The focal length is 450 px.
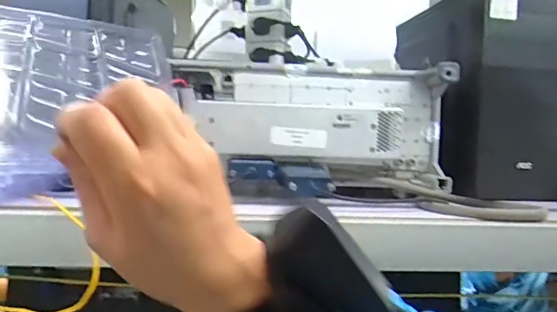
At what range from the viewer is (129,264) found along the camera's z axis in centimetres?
20.9

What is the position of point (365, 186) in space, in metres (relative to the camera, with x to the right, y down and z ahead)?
(0.128, 0.046, 0.668)

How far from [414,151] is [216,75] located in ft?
1.035

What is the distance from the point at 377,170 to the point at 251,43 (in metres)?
0.375

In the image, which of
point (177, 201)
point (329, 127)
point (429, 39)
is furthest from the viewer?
point (429, 39)

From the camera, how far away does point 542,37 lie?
73.7 cm

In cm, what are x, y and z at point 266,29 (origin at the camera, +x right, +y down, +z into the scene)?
(-2.4, -24.5, 86.8)

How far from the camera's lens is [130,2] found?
75.4 cm

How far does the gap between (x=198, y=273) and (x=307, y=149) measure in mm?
412

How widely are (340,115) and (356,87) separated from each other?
2.64 inches

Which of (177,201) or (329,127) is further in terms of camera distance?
(329,127)

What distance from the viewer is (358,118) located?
24.01 inches

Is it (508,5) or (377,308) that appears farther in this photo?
(508,5)

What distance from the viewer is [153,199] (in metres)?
0.194

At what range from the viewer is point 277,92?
652 mm

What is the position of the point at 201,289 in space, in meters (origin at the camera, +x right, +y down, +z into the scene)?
(-0.037, 0.065, 0.218)

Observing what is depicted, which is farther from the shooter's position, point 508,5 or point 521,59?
point 521,59

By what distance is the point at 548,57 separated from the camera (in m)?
0.725

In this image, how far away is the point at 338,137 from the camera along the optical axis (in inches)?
24.07

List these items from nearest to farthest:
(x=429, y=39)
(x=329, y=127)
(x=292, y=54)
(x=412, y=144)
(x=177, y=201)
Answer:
(x=177, y=201), (x=329, y=127), (x=412, y=144), (x=429, y=39), (x=292, y=54)

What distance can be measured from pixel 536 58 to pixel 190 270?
78.4cm

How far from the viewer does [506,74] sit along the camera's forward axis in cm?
95.1

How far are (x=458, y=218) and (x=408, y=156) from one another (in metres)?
0.158
